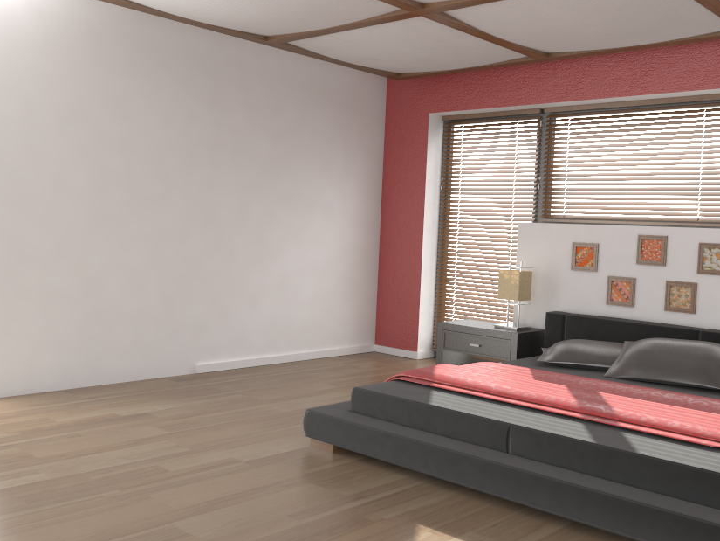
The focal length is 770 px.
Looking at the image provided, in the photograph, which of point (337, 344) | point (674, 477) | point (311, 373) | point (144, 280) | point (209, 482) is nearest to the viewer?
point (674, 477)

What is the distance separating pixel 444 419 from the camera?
3.45 metres

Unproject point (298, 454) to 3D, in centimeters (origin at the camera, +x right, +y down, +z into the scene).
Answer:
(-29, 88, 373)

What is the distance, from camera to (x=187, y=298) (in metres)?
5.53

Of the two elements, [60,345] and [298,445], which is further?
[60,345]

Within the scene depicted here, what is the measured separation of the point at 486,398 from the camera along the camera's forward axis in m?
3.71

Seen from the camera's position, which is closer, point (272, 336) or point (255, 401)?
point (255, 401)

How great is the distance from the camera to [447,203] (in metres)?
6.70

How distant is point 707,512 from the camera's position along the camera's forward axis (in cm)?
260

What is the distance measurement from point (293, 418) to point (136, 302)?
1520mm

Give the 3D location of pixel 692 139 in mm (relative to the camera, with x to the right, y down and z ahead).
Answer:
(2289, -901, 5258)

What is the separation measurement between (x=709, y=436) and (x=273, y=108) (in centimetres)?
407

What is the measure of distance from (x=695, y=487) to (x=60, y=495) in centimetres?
237

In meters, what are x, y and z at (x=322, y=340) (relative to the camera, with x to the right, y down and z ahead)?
(-0.31, 0.59, 6.52)

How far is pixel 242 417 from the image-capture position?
440 cm

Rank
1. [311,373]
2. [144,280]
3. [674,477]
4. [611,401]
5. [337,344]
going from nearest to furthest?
1. [674,477]
2. [611,401]
3. [144,280]
4. [311,373]
5. [337,344]

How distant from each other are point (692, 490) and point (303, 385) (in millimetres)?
3071

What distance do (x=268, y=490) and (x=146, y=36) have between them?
3300mm

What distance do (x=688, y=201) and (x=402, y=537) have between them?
11.7 feet

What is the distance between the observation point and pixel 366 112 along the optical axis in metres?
6.72

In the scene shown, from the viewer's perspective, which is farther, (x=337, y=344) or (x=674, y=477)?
(x=337, y=344)

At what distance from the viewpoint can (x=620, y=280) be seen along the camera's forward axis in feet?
17.3

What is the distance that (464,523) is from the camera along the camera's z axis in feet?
9.60
